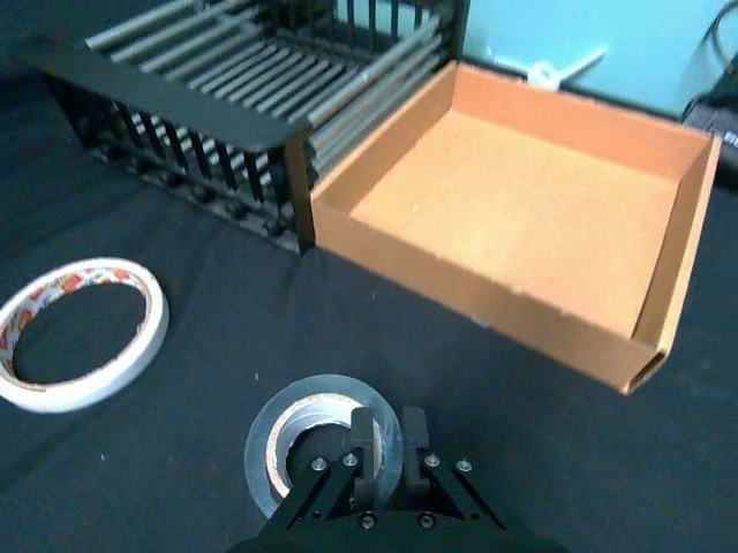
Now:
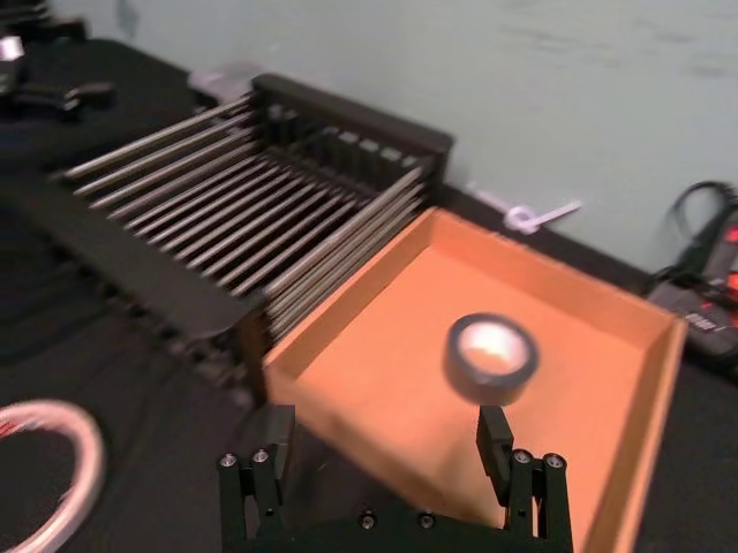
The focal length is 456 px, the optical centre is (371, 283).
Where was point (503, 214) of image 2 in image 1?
[524, 76]
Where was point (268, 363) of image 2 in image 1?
[314, 198]
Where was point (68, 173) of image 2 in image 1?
[85, 44]
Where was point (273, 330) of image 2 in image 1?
[316, 165]
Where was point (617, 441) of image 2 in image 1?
[657, 255]
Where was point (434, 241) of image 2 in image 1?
[457, 100]
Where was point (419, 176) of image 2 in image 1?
[438, 25]
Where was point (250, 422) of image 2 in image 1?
[300, 264]
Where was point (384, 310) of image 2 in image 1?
[415, 164]
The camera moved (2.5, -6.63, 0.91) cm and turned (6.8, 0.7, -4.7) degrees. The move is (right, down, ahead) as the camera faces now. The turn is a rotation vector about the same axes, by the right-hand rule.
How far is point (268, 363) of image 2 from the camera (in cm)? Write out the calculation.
In image 1: (314, 198)
Lens distortion: small
With the camera's turn undone = (314, 198) rotated by (-6.8, -0.7, 4.7) degrees = (314, 248)
Shift in y = 248 - 363 = -115 px
Pixels from centre = 248 - 283 = -35 px
Depth = (focal length * move down - pixels from centre * move ahead) / shift = (456 * (-6.63) - (-35) * 0.91) / (-115) = (-3023.28 - (-31.85)) / (-115) = -2991.43 / (-115) = 26.0 cm
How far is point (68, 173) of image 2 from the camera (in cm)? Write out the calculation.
In image 1: (85, 44)
Lens distortion: small
With the camera's turn undone = (85, 44) rotated by (-6.8, -0.7, 4.7) degrees = (111, 87)
Shift in y = 87 - 173 = -86 px
Pixels from centre = 87 - 283 = -196 px
Depth = (focal length * move down - pixels from centre * move ahead) / shift = (456 * (-6.63) - (-196) * 0.91) / (-86) = (-3023.28 - (-178.36)) / (-86) = -2844.92 / (-86) = 33.1 cm
